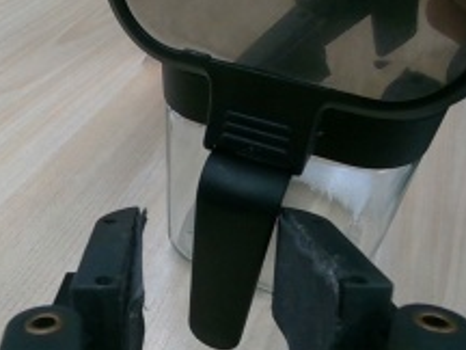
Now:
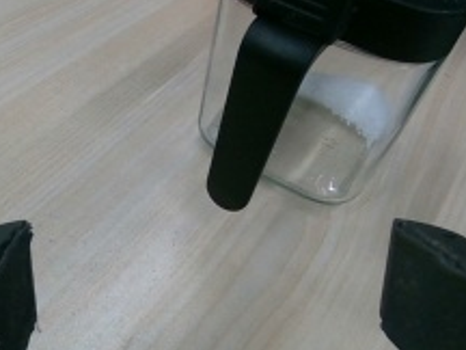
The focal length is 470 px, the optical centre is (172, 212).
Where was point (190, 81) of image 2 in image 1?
[153, 180]
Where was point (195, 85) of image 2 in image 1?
[158, 184]
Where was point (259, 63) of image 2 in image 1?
[225, 209]
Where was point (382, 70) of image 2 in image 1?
[361, 175]
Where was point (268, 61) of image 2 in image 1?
[234, 204]
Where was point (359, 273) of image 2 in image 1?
out of view
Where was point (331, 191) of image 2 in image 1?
hidden
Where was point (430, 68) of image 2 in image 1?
[412, 163]
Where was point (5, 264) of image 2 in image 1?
on the gripper
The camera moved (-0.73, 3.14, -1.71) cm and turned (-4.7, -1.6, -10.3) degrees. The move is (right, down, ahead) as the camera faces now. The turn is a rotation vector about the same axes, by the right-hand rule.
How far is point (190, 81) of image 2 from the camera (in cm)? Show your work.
Match in image 1: (153, 180)
Lens distortion: small
With the camera's turn undone = (153, 180) rotated by (4.7, 1.6, 10.3) degrees = (176, 139)
Shift in y = 139 − 81 = 58 px
Pixels from centre = 139 − 212 = -73 px
Depth = (focal length × move down − pixels from centre × move ahead) / shift = (470 × 3.14 − (-73) × (-1.71)) / 58 = (1475.8 − 124.83) / 58 = 1350.97 / 58 = 23.3 cm
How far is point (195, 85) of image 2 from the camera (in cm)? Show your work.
Match in image 1: (158, 184)
Lens distortion: small
With the camera's turn undone = (158, 184) rotated by (4.7, 1.6, 10.3) degrees = (180, 144)
Shift in y = 144 − 85 = 59 px
Pixels from centre = 144 − 212 = -68 px
Depth = (focal length × move down − pixels from centre × move ahead) / shift = (470 × 3.14 − (-68) × (-1.71)) / 59 = (1475.8 − 116.28) / 59 = 1359.52 / 59 = 23.0 cm
